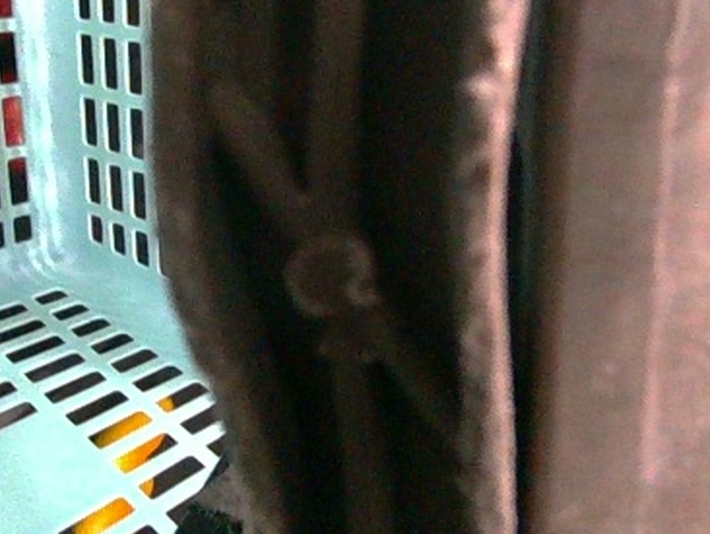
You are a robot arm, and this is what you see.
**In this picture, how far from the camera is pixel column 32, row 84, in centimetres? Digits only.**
32.2

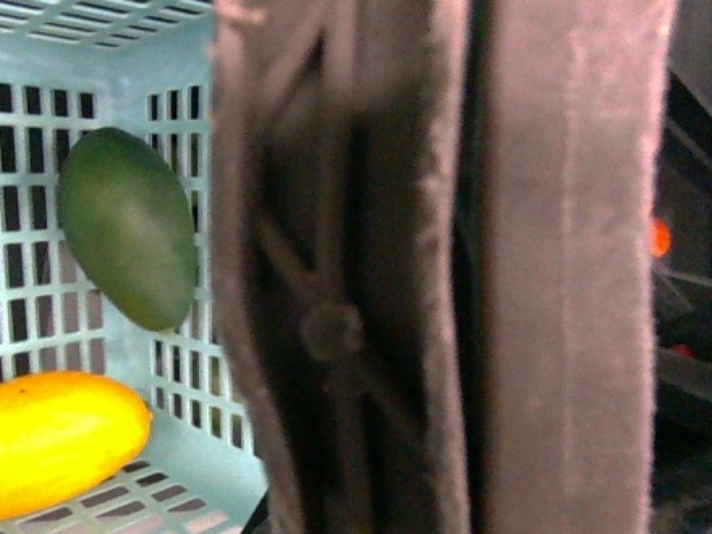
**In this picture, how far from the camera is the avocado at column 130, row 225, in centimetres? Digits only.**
27.4

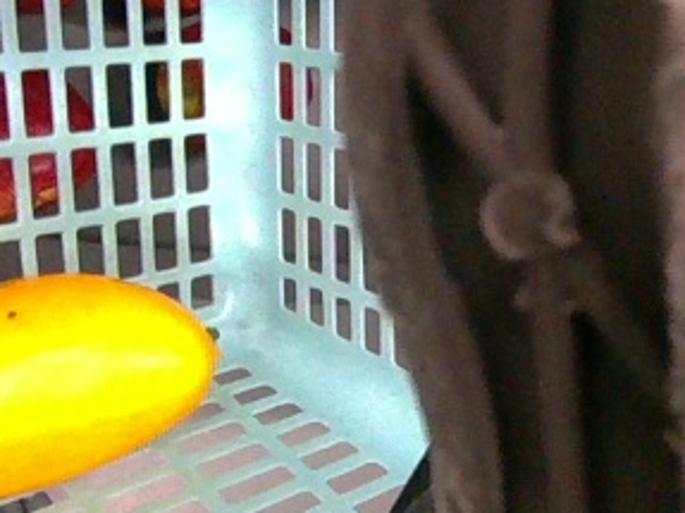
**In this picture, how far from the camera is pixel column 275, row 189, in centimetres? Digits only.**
35.3

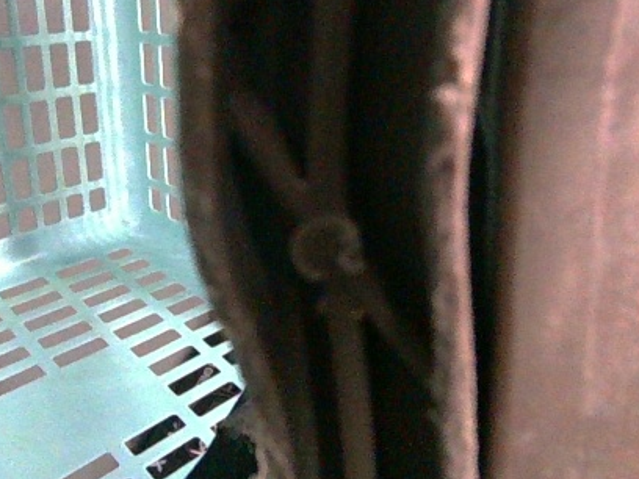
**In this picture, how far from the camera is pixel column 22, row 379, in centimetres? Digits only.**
26.7

